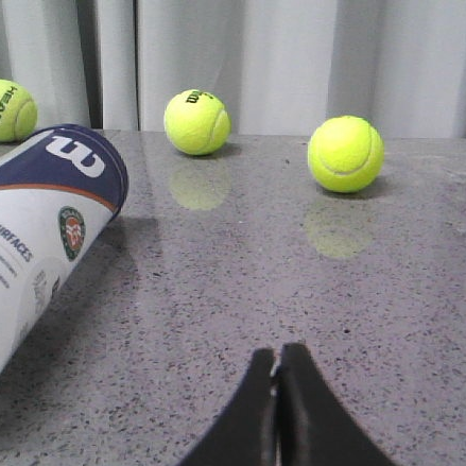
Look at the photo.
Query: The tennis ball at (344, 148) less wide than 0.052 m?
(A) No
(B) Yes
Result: (A)
